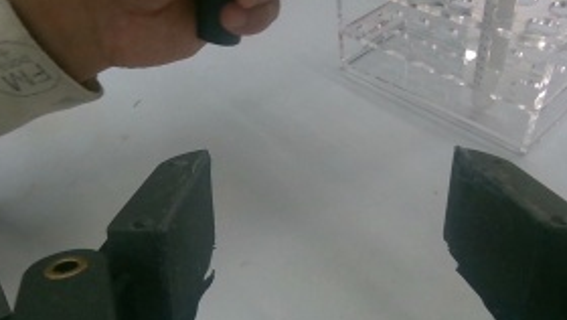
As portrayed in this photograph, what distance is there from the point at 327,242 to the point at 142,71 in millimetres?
238

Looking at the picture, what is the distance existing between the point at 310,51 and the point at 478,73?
151mm

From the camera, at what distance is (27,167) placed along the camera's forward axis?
1.017 feet

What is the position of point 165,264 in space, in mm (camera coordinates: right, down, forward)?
(-20, 18, 74)

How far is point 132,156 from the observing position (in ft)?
0.99

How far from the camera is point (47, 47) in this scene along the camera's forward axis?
0.19 metres

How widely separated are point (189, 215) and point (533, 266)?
64 millimetres

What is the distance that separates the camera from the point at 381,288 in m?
0.21

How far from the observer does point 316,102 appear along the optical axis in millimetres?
320

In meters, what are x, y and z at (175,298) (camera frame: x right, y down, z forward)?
(-0.019, 0.025, 0.078)

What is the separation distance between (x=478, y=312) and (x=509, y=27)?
149mm

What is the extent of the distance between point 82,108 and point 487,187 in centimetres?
33.5

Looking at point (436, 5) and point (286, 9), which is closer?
point (436, 5)

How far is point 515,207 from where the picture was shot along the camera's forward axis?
79 mm

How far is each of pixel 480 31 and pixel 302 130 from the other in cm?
12.2

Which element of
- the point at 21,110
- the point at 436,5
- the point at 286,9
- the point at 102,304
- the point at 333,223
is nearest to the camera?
the point at 102,304

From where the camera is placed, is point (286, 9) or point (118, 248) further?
point (286, 9)

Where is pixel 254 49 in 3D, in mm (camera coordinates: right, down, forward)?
(-25, -94, 384)

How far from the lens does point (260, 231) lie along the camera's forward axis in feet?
0.80

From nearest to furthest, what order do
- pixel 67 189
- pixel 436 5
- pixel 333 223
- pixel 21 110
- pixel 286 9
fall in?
pixel 21 110 → pixel 333 223 → pixel 436 5 → pixel 67 189 → pixel 286 9

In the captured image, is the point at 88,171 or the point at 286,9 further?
the point at 286,9

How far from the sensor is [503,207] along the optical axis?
0.271 feet

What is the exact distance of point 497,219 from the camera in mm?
85
